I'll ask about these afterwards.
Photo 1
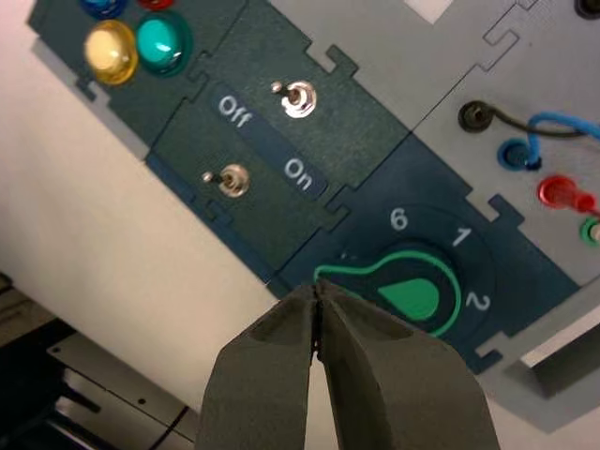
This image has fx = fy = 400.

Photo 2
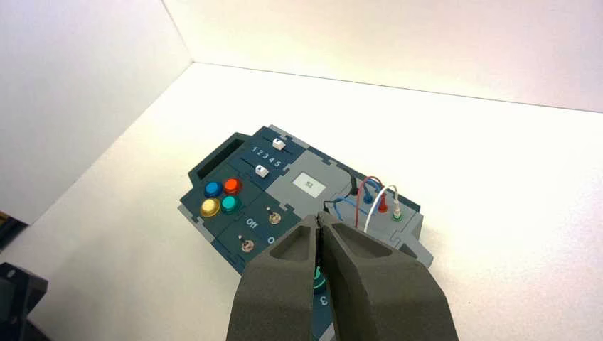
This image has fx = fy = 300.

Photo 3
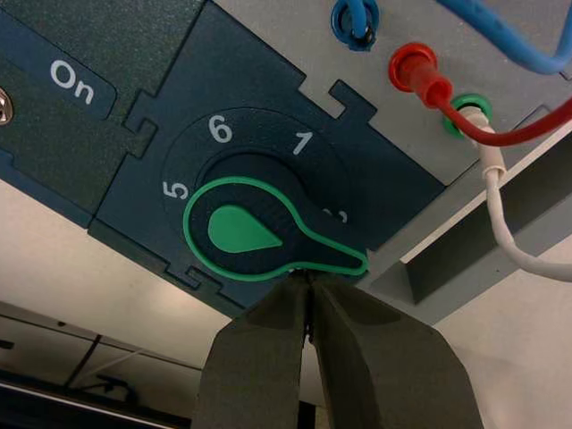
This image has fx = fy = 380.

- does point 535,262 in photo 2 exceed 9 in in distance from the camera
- Yep
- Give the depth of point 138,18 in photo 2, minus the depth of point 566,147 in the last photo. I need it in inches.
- 24.4 in
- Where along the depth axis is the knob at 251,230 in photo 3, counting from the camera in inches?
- 4.9 in
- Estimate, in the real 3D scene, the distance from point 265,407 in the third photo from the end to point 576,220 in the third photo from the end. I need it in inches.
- 6.2 in
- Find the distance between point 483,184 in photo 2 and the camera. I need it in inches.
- 19.0 in
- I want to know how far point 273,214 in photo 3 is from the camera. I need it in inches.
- 4.8 in
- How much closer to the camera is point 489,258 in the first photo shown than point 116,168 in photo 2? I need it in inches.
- 21.3 in
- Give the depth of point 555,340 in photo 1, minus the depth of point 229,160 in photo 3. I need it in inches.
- 3.0 in
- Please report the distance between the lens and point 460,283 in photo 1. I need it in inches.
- 7.3 in
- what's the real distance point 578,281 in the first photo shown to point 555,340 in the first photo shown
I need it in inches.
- 2.1 in
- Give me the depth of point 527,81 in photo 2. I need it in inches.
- 20.8 in
